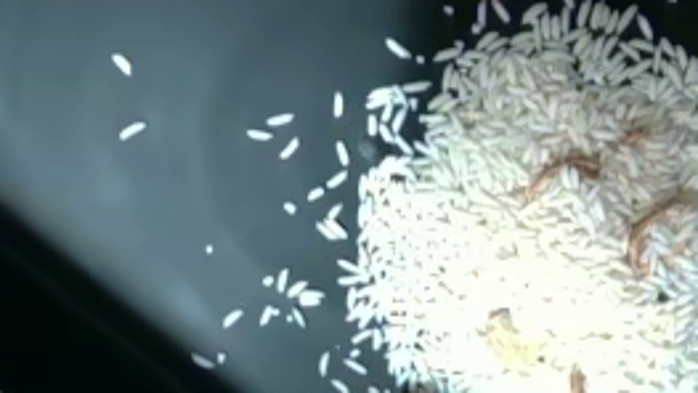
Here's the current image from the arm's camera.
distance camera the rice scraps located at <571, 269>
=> 0.213 metres
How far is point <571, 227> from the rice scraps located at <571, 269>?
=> 0.011 metres
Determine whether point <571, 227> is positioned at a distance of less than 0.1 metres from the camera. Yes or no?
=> no
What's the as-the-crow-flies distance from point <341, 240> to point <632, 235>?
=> 0.072 metres
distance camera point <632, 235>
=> 0.211 metres
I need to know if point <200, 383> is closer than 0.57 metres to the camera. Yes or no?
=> yes
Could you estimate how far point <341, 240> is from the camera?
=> 0.221 metres
